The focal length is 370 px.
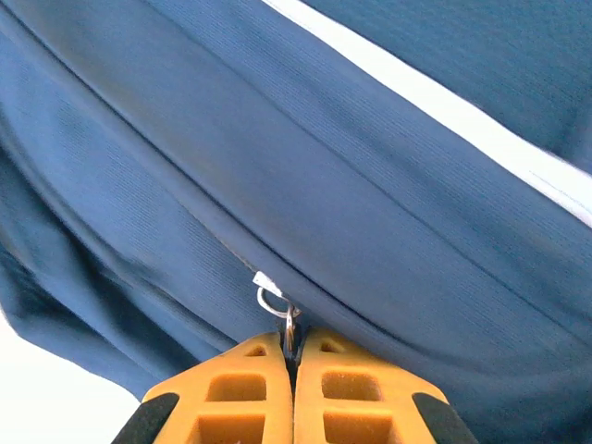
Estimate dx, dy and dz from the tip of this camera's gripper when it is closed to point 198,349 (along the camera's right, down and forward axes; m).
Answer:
(-0.033, 0.009, 0.028)

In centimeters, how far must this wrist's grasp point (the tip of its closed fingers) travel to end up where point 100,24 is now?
10.0

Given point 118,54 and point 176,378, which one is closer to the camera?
point 176,378

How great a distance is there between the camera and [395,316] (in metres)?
0.081

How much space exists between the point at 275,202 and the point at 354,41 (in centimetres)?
4.0

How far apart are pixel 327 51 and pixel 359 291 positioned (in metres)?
0.054

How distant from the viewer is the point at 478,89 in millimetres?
78

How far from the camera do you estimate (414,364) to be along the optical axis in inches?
3.13

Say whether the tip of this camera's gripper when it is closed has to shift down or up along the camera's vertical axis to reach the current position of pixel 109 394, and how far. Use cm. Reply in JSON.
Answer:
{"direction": "down", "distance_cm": 5.8}

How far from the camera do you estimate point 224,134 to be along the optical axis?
0.090 metres

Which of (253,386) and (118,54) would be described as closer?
(253,386)

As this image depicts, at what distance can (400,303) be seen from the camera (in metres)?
0.081

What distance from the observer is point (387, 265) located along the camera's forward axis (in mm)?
81

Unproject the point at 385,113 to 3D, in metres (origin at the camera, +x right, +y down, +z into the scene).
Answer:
(0.020, -0.023, 0.078)

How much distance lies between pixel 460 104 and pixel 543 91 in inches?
0.70

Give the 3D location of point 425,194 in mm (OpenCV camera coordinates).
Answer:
(28, -5, 77)

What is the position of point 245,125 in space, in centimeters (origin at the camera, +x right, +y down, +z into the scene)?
(-1.2, -2.3, 8.8)

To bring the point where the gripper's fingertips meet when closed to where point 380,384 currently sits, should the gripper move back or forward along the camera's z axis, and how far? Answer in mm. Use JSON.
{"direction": "back", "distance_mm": 27}

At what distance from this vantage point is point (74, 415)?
0.641 feet

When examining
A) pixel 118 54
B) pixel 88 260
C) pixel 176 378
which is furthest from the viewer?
pixel 88 260

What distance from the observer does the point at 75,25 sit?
9.6 cm

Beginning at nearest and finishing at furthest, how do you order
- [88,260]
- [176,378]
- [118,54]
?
1. [176,378]
2. [118,54]
3. [88,260]

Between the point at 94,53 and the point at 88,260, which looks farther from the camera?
the point at 88,260

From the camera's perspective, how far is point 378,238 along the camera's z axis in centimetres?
8.1

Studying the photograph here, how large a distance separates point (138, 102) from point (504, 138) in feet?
0.284

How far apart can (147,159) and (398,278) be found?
0.068m
